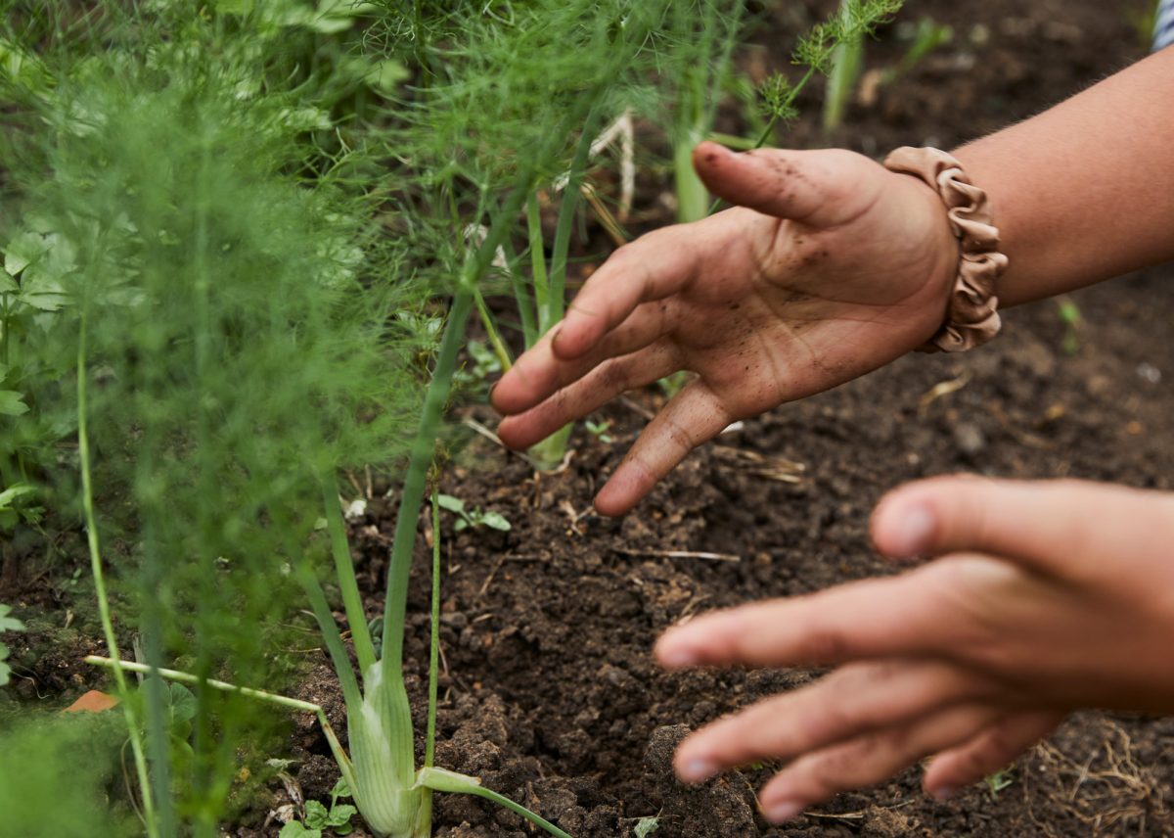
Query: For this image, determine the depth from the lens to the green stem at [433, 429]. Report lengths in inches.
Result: About 21.5 inches
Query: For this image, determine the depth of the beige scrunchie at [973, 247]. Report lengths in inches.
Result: About 25.3 inches
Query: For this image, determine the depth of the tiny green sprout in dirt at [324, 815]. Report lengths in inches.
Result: About 23.6 inches
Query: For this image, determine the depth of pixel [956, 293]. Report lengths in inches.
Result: About 25.6 inches
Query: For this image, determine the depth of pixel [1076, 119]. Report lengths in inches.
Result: About 26.5 inches
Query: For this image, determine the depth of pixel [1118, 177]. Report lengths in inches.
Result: About 26.2 inches
